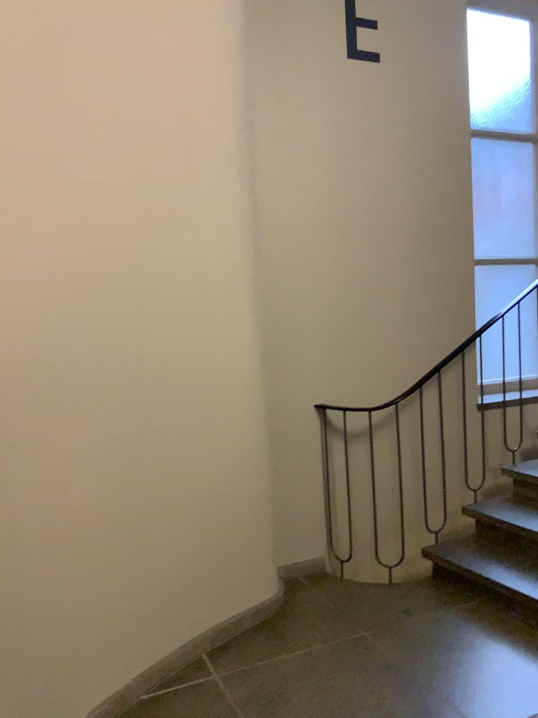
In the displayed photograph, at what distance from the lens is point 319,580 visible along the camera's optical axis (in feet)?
10.3

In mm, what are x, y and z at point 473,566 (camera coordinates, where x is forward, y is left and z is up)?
(2809, -968, -1013)

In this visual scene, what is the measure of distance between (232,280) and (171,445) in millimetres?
781

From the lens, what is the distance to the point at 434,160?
11.6 ft

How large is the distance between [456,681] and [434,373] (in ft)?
4.77

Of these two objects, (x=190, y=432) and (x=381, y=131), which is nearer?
(x=190, y=432)

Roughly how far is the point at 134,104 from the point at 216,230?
599 millimetres

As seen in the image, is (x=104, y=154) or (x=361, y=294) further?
(x=361, y=294)

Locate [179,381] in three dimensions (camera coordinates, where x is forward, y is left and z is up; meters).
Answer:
(2.44, 0.36, -0.12)

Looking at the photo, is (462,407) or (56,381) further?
(462,407)

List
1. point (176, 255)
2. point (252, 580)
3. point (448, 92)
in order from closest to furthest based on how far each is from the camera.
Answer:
point (176, 255), point (252, 580), point (448, 92)

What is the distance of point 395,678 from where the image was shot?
7.32 feet

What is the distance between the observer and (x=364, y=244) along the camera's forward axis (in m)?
3.35

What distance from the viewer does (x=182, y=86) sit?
244 cm

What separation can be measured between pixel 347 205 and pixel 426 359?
1016 millimetres

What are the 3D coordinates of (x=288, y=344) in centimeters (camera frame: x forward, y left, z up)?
(317, -11, 3)

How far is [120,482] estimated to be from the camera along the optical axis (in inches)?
86.1

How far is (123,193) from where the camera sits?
2.21m

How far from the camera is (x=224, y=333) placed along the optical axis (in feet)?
8.64

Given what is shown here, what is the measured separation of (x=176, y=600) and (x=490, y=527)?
1665 mm

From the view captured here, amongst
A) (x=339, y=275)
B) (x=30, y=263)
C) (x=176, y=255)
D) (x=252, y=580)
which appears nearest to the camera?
(x=30, y=263)

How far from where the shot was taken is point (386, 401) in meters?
3.21

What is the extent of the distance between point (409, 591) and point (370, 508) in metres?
0.51
